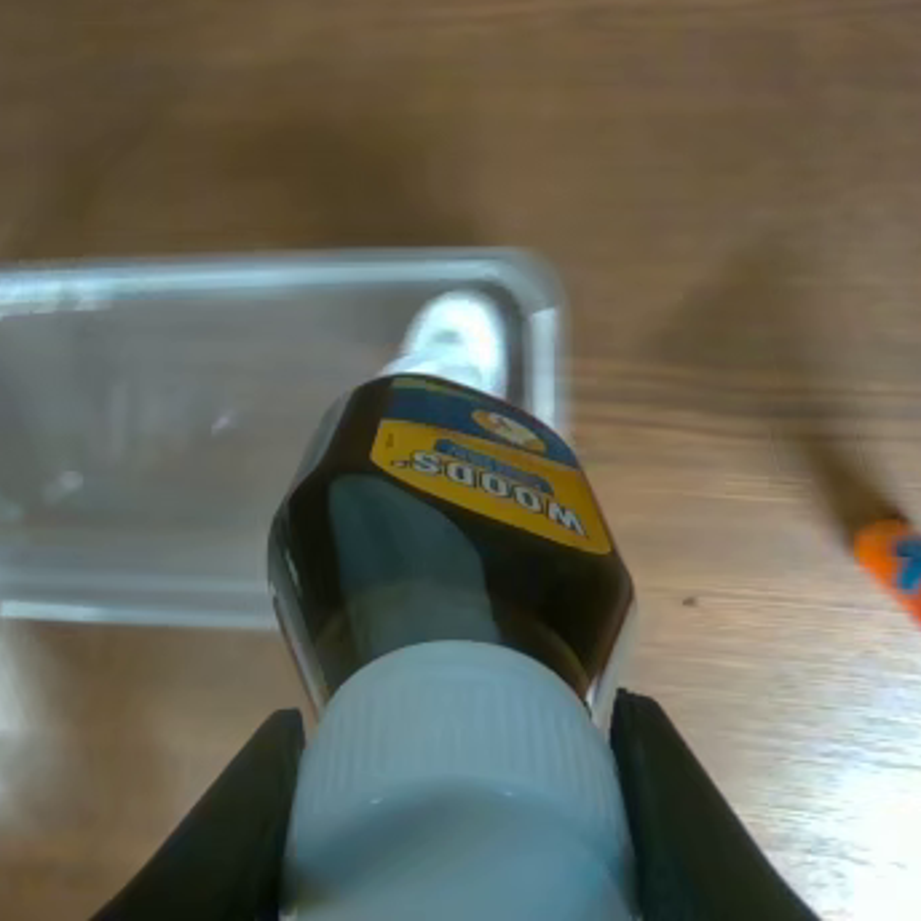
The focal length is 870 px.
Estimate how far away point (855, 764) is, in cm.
38.3
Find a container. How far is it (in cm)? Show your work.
Position in the image: (41, 424)
Opposite edges: (154, 260), (169, 621)
Apparent size = √((169 - 154)² + (621 - 260)²) = 361 px
True size ≈ 18.1 cm
Distance = focal length × true size / apparent size = 870 × 18.1 / 361 = 43.6 cm
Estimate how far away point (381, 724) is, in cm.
7.7
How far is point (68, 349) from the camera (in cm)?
43.2
